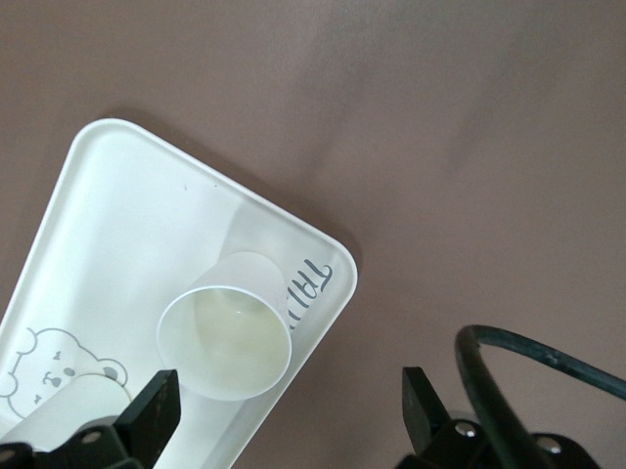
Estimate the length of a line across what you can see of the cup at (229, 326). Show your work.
Physical size ≈ 7.6 cm
Endpoints: (193, 284), (277, 381)
Size in pixels = √((277 − 193)² + (381 − 284)²) = 128 px
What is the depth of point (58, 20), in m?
0.240
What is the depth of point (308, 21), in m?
0.240
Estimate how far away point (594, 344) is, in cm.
30.9
